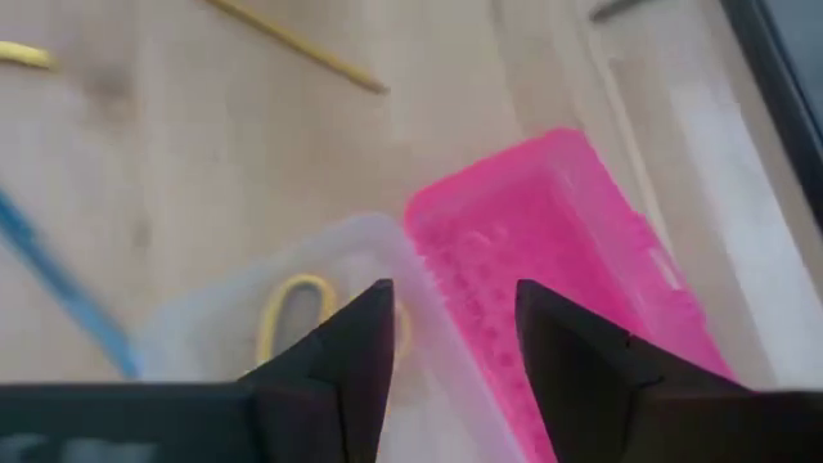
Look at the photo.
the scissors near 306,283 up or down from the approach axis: down
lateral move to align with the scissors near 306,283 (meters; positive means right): -0.06
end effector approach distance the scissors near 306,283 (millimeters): 96
